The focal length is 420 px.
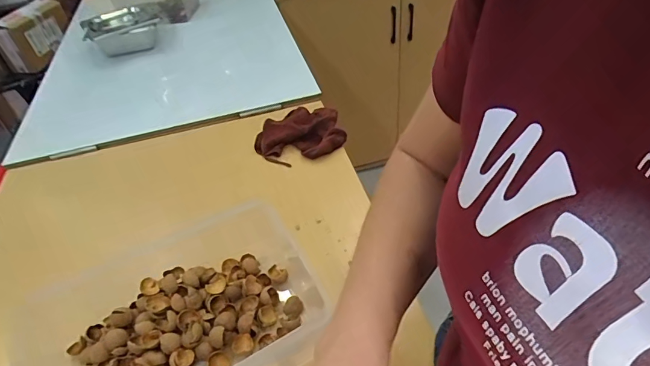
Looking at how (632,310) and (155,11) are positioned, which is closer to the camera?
(632,310)

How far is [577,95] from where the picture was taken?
6.84 inches

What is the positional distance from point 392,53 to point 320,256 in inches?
43.17

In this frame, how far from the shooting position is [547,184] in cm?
17.6

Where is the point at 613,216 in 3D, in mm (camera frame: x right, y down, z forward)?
(108, 13, 157)

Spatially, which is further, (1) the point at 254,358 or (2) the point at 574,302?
(1) the point at 254,358

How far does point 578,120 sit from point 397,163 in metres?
0.211

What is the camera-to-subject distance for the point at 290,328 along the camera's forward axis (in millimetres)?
482

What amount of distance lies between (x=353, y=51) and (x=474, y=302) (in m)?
1.325

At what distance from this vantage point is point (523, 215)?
0.598 ft

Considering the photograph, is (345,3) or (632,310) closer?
(632,310)

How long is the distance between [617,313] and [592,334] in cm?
1.2

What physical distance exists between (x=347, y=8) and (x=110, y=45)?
71.8 centimetres

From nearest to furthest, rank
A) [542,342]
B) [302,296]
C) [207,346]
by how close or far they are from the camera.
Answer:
[542,342], [207,346], [302,296]

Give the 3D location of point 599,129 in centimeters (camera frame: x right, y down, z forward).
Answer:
(10.7, -2.1, 16.5)

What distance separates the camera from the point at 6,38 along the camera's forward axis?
3.729ft

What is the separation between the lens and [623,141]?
15.7cm

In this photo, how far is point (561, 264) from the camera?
16.7cm

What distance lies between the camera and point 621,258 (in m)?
0.153

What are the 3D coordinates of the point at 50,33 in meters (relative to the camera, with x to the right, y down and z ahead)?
(-0.802, -0.437, 1.230)

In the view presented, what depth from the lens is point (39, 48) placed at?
1.222 meters

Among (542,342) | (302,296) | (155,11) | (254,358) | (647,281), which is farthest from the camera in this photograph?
(155,11)

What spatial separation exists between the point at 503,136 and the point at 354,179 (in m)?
0.562
